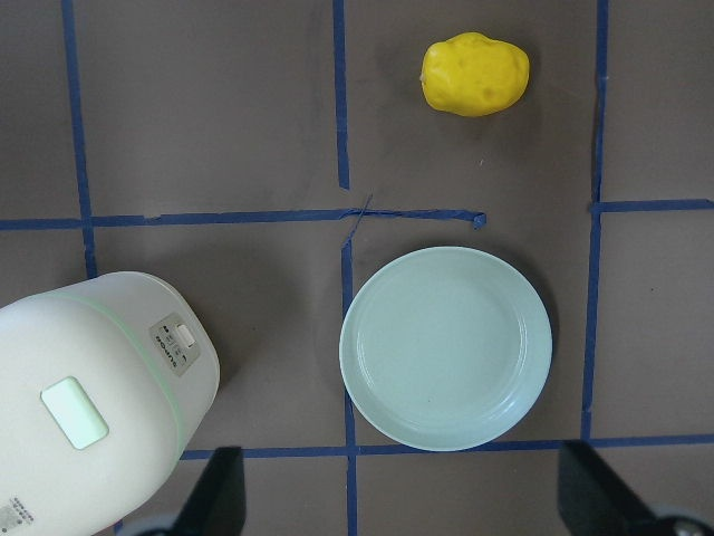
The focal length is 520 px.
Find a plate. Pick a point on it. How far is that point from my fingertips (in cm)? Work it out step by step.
Where the fingertips would meet: at (397, 455), depth ~ 16.0 cm
Plate: at (447, 343), depth ~ 50.3 cm
Ahead = object depth - fingertip depth = 50.3 - 16.0 = 34.3 cm
Right of the fingertips ~ 7.4 cm
Down from the fingertips ~ 1.5 cm
Total distance = sqrt(ahead**2 + right**2 + down**2) = sqrt(34.3**2 + 7.4**2 + 1.5**2) = 35.1 cm
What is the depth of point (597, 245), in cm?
49.7
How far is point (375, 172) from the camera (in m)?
0.486
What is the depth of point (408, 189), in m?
0.489
